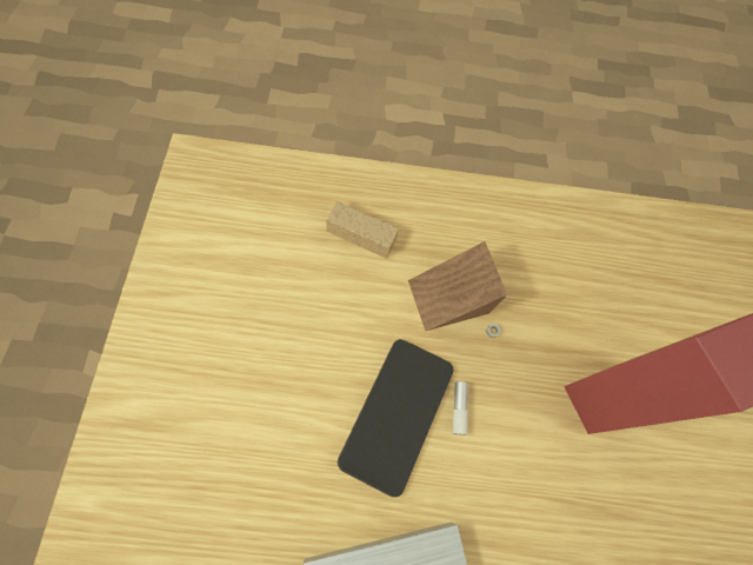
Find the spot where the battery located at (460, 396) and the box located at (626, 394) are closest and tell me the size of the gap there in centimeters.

10.2 cm

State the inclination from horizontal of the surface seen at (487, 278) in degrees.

39°

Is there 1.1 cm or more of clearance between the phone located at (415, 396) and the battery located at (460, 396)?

No

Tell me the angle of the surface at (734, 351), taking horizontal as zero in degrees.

0°

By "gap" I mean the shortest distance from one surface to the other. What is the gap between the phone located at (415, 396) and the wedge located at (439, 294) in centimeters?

2.0 cm

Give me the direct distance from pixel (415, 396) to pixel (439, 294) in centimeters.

10.8 cm

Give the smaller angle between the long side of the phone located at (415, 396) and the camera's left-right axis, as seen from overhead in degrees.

64°

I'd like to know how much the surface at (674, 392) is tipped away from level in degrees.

90°

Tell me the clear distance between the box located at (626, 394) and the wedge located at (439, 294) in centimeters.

10.6 cm

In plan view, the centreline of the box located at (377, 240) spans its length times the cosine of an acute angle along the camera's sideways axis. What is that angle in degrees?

25°

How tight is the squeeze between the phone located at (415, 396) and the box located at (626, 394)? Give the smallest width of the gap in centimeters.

11.8 cm

